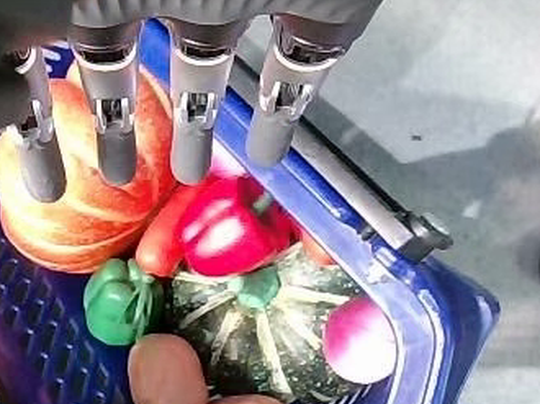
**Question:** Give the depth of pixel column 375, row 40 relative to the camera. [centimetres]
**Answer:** 65.7

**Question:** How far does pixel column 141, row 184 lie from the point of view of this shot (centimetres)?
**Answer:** 41.1

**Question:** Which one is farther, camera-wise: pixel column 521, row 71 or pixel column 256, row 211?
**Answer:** pixel column 521, row 71

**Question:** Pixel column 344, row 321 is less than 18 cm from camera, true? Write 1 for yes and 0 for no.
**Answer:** 0

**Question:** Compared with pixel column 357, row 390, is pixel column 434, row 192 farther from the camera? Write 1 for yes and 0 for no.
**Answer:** 1

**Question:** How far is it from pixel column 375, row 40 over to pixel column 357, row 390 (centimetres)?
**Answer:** 39.6

